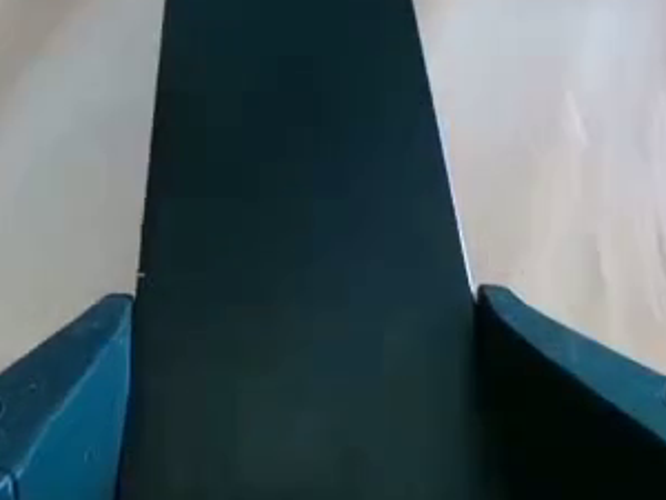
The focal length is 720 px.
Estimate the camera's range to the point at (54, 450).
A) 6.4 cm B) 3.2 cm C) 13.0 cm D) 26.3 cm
A
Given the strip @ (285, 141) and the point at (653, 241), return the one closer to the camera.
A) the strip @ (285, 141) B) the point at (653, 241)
A
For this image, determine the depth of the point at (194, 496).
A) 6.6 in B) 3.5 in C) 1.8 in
B
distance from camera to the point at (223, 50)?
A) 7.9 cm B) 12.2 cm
B
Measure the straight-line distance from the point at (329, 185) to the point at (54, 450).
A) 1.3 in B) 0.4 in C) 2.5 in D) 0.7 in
C
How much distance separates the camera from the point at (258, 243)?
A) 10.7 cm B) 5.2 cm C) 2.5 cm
A
